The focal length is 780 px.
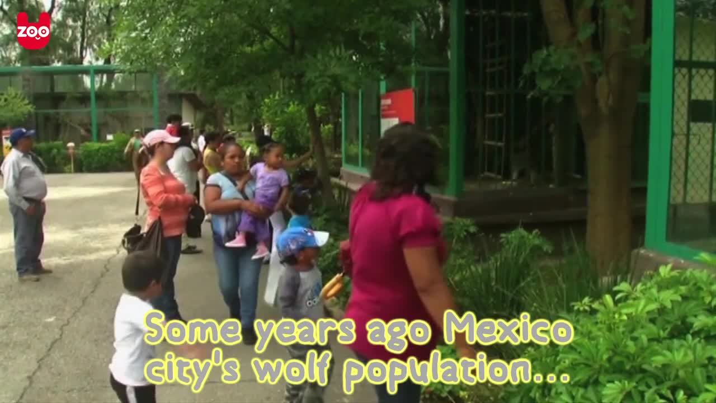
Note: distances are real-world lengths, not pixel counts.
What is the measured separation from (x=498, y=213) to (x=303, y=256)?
526 centimetres

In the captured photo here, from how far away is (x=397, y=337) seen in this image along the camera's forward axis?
9.61 feet

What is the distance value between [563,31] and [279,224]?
123 inches

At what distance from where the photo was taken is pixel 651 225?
546 cm

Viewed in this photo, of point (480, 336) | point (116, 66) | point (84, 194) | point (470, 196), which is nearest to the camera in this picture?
point (480, 336)

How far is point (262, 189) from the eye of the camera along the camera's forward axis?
6.74m

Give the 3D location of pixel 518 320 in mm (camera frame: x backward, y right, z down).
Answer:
(-4355, 893, 660)

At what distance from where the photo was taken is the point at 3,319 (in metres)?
7.14

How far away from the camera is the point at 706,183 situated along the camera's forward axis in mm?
5434

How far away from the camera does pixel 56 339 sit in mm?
6445

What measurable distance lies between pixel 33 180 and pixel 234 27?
2.76 metres

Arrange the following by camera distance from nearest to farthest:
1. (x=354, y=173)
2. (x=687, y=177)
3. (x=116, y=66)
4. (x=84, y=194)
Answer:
(x=687, y=177)
(x=116, y=66)
(x=354, y=173)
(x=84, y=194)

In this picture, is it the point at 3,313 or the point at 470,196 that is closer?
the point at 3,313

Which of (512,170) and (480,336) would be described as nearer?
(480,336)

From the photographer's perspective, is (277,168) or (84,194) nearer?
(277,168)

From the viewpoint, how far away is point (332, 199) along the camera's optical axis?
32.1 ft

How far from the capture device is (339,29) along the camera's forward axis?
26.6 feet

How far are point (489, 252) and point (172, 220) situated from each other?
10.2ft

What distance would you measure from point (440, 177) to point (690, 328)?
1.21 metres

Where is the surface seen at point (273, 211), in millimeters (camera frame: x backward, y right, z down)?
(-6719, -722, 89)

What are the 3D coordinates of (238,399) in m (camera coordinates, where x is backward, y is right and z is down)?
(-5.05, -0.77, 1.28)

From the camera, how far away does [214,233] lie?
20.2 ft

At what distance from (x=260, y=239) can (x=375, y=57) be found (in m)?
2.96
